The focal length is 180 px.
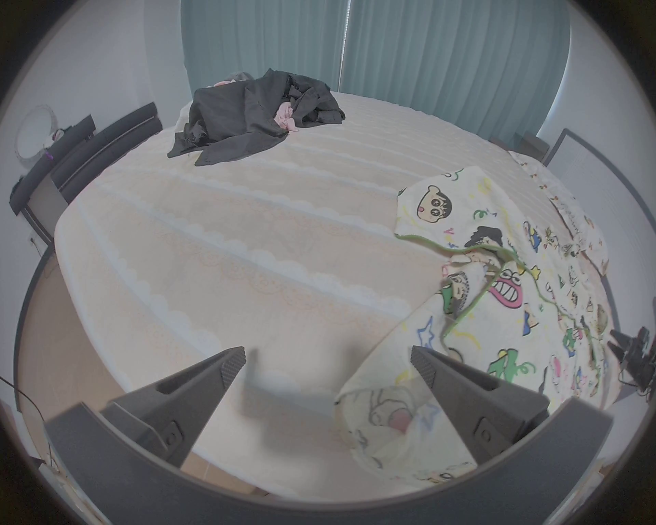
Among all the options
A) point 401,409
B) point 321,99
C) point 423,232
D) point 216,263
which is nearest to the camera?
point 401,409

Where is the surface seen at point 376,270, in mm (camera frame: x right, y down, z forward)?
(41, 6, 145)

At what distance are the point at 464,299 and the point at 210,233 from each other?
9.40 inches

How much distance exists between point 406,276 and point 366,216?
0.077m

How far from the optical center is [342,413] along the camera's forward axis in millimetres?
86

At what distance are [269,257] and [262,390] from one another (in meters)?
0.100

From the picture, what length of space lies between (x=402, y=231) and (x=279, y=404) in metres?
0.177

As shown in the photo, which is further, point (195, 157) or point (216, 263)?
point (195, 157)

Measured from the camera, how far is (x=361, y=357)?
0.106 metres

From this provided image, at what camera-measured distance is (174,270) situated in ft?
0.422

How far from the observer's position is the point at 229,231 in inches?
6.22

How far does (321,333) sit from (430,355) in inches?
2.68

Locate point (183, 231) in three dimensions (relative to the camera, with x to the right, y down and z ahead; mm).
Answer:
(-152, -33, 154)

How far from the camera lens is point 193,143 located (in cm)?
25.0

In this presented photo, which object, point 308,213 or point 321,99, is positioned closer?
point 308,213

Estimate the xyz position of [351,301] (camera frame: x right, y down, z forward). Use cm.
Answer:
(1.8, 2.8, 12.8)

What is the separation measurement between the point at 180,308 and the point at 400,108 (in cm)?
120.8

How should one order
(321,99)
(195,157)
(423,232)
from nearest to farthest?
1. (423,232)
2. (195,157)
3. (321,99)

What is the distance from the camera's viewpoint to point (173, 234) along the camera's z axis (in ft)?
0.495

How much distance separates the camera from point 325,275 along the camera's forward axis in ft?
0.457

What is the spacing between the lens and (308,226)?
168 mm

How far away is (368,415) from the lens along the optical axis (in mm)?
85

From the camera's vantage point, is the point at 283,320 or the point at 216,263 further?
the point at 216,263
